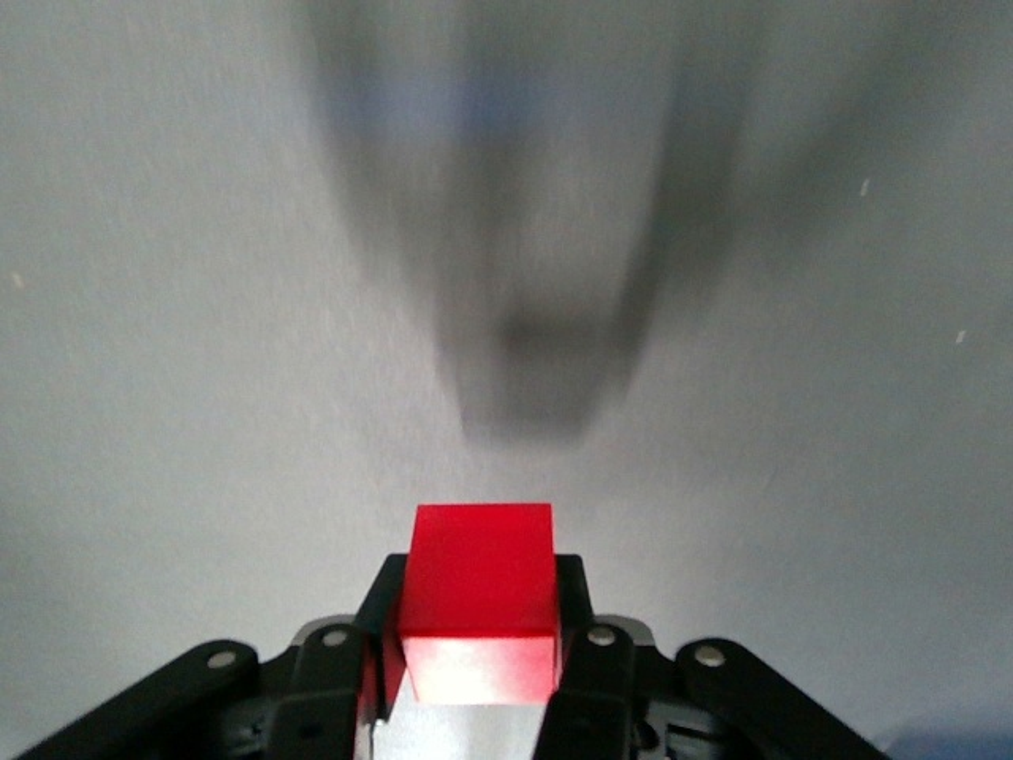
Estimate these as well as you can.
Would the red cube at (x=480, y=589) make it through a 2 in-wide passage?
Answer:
Yep
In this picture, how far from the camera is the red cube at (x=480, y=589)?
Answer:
14.0 cm
